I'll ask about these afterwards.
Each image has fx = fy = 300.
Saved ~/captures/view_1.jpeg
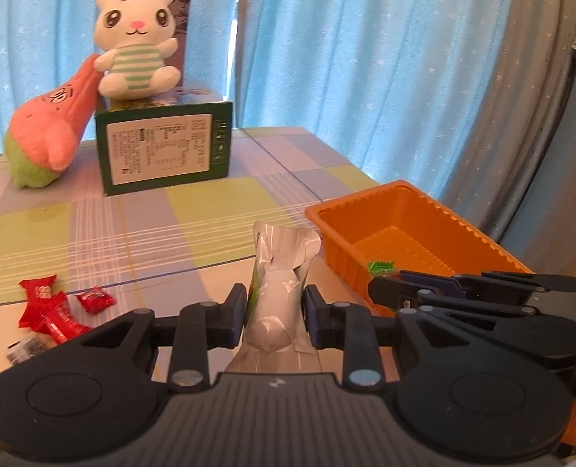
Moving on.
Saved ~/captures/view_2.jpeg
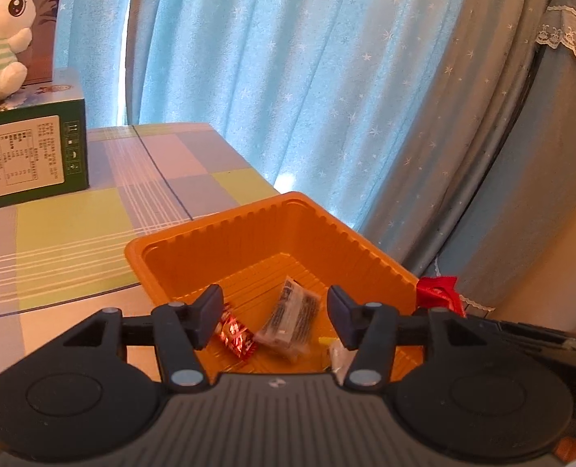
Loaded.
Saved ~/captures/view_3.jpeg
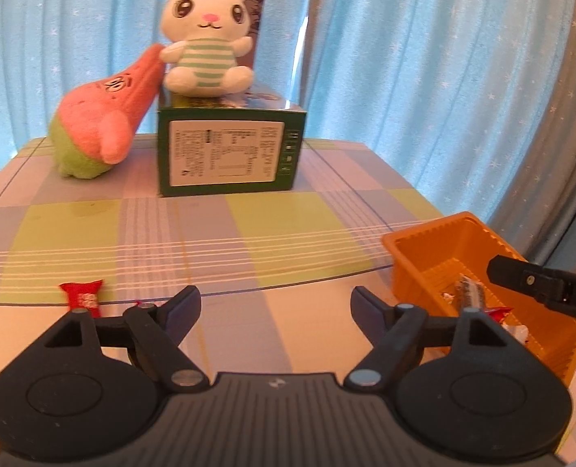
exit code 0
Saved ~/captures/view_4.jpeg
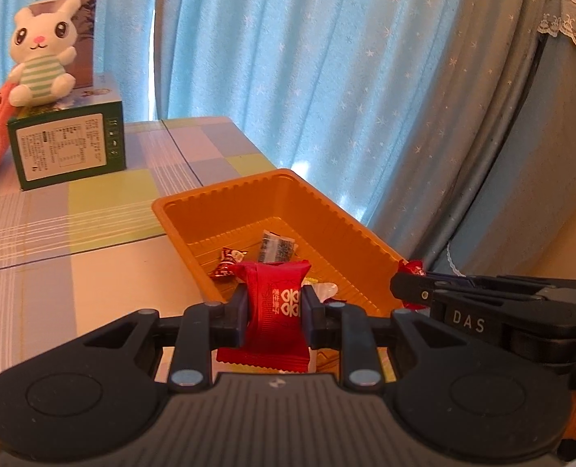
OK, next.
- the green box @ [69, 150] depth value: 37.7 cm
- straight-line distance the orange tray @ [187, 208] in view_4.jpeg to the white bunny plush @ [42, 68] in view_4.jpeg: 33.2 cm
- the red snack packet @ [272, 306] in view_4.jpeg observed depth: 13.7 cm
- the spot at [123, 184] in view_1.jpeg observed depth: 38.8 cm
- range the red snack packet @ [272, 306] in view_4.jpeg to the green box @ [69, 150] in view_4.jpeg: 44.5 cm
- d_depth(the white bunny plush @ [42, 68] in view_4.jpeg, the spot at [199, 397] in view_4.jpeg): 23.8 cm
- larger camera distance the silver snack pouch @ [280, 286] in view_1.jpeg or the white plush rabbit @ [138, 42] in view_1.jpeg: the white plush rabbit
